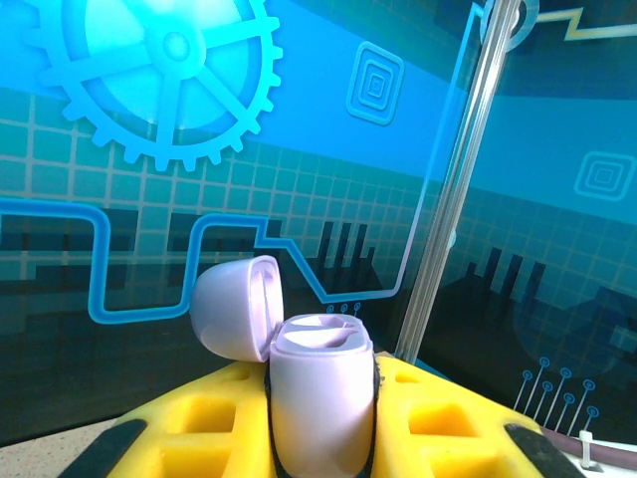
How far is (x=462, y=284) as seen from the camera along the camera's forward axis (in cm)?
83.5

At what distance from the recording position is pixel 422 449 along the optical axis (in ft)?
0.196

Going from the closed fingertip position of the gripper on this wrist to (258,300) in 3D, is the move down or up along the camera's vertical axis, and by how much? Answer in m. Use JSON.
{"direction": "up", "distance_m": 0.022}

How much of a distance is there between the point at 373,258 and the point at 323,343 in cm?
70.8

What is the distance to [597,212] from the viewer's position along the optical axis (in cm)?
65.0

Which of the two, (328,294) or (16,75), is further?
(328,294)

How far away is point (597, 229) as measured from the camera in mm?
649

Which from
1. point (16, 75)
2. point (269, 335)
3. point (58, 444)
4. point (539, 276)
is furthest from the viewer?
point (539, 276)

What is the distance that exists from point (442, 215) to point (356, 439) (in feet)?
2.735

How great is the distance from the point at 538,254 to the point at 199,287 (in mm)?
774

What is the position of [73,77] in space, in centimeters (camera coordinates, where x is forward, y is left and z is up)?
(39.7, 25.4, 16.7)

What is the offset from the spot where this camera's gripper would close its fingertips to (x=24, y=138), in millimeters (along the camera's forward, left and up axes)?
(294, 298, 135)

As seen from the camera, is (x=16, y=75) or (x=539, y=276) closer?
(x=16, y=75)

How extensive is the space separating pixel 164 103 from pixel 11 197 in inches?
7.47

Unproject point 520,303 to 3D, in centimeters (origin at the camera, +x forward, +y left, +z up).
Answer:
(74.3, -38.9, -12.5)

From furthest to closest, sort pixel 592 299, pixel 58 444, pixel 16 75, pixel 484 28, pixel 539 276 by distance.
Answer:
pixel 484 28, pixel 539 276, pixel 592 299, pixel 58 444, pixel 16 75

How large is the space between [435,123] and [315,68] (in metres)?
0.311

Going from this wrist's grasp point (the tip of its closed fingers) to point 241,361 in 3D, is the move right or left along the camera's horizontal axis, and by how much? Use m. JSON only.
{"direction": "left", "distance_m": 0.018}

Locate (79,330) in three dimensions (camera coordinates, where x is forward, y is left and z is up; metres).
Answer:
(0.469, 0.293, -0.112)

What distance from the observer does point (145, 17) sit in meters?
0.421

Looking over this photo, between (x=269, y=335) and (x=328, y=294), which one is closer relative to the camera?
(x=269, y=335)

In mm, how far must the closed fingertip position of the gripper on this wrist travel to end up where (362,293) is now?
704

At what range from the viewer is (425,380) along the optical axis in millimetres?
76

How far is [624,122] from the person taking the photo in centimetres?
62.4

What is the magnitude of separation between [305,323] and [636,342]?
73.9cm

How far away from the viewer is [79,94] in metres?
0.404

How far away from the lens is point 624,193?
0.622 metres
